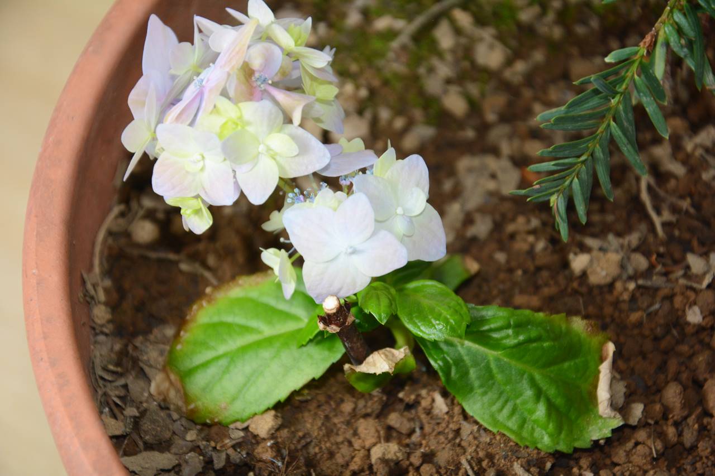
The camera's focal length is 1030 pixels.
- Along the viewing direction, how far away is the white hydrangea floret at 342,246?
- 0.310 metres.
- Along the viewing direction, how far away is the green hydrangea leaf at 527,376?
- 0.368 metres.
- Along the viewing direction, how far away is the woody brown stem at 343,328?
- 0.338 metres.
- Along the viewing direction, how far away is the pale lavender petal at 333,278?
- 0.315 metres.
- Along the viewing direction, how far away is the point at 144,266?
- 0.415 metres.
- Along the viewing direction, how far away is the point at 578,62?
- 0.467 metres.
